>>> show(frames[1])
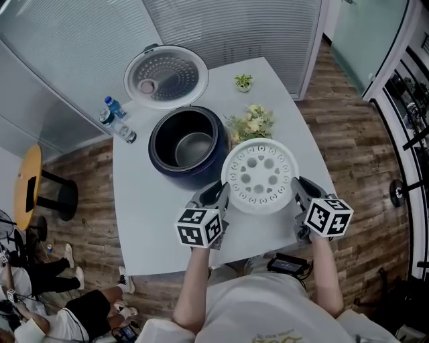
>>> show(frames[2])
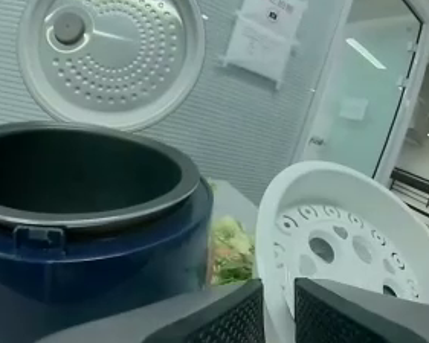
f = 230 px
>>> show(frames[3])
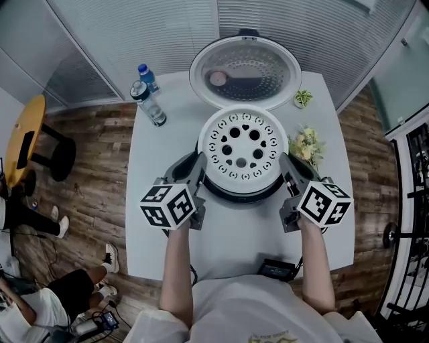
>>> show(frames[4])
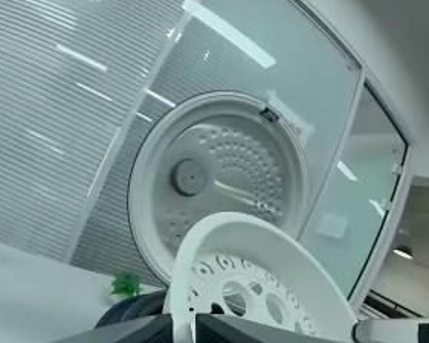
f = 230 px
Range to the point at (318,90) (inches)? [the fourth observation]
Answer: 51 inches
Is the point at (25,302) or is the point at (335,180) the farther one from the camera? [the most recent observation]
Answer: the point at (335,180)
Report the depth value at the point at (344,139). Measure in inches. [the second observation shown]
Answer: 71 inches
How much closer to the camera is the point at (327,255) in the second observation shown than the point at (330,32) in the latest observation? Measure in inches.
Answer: 46 inches
